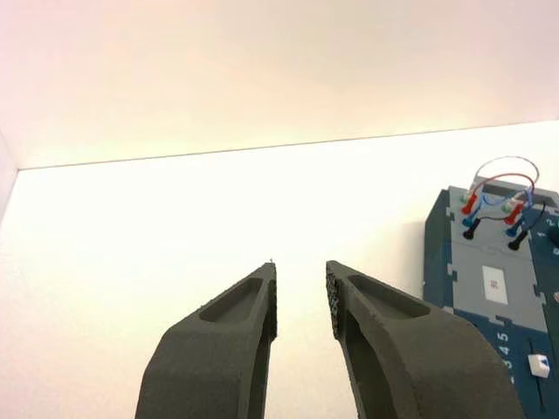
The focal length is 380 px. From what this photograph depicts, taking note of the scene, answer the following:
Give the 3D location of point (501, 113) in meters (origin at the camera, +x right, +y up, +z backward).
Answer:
(0.475, 0.207, -0.808)

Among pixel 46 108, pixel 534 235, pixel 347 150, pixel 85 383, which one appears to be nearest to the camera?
pixel 85 383

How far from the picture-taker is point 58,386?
42.2 cm

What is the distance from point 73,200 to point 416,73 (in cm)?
63.6

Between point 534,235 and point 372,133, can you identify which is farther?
point 372,133

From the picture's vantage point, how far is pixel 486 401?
0.226 feet

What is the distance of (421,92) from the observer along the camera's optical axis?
0.725 meters

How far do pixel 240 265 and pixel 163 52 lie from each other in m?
0.345

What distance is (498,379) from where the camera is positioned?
0.069 meters

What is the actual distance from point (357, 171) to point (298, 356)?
0.361 metres

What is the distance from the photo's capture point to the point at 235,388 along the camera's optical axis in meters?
0.069

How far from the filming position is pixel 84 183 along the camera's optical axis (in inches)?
25.26

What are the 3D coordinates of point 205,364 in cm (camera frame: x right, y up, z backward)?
(-1.4, -2.9, -7.1)

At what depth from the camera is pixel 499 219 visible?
1.690 ft

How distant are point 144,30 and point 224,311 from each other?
1.862 feet

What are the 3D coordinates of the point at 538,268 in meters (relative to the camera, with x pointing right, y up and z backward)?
(0.319, -0.073, -0.464)

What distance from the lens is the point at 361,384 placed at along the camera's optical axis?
0.351 feet

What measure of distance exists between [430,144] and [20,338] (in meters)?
0.746

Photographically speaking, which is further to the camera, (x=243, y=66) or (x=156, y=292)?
(x=243, y=66)

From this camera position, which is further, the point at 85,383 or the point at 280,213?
the point at 280,213

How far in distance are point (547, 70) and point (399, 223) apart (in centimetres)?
47.2

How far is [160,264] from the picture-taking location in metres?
0.540

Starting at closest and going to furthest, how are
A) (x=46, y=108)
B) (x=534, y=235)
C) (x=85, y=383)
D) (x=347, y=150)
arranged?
(x=85, y=383), (x=534, y=235), (x=46, y=108), (x=347, y=150)
